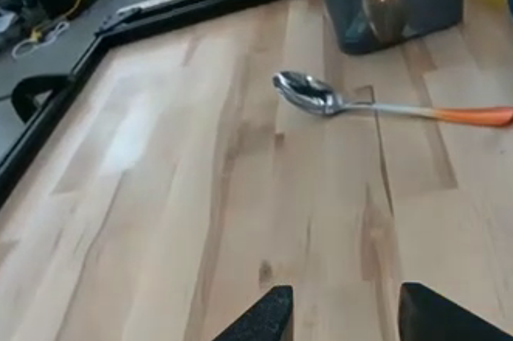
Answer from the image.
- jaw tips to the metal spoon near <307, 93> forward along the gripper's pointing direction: 346 millimetres.
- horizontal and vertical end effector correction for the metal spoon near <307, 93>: Left: 5 millimetres and up: 8 millimetres.
